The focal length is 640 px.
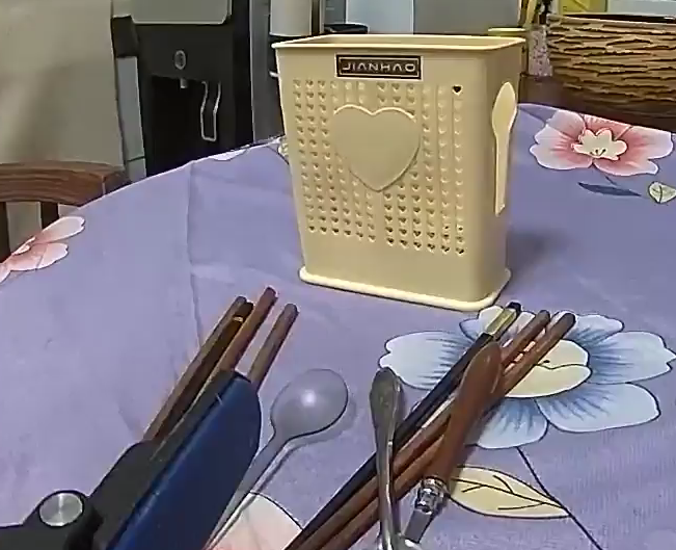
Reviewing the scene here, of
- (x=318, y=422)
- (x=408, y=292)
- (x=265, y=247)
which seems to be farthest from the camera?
(x=265, y=247)

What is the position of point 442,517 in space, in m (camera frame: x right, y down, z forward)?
(0.035, 0.092, 0.229)

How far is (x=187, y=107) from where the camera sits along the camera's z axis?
115.3cm

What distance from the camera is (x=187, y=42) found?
3.447 feet

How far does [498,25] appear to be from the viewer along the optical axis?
126.0cm

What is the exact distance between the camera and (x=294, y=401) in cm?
28.9

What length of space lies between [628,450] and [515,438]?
0.050 m

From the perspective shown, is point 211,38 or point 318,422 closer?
point 318,422

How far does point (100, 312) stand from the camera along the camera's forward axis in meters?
0.406

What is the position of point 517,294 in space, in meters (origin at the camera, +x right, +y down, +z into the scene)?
(0.110, 0.013, 0.385)

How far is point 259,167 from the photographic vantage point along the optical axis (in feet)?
2.204

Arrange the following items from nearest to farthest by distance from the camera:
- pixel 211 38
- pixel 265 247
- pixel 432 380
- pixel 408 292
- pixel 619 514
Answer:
pixel 619 514, pixel 432 380, pixel 408 292, pixel 265 247, pixel 211 38

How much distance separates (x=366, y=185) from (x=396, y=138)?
0.037 metres

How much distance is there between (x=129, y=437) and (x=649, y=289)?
1.029 feet

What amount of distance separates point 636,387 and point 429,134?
0.567ft

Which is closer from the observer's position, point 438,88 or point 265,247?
point 438,88

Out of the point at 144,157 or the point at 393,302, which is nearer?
the point at 393,302

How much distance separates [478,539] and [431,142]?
0.213 m

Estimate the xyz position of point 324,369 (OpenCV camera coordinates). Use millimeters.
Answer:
(-8, 45, 308)

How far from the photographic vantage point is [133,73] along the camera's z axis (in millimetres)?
1203

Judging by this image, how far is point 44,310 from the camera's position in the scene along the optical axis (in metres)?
0.410

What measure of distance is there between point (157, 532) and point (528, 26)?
1344mm

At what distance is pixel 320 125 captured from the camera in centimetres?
37.5
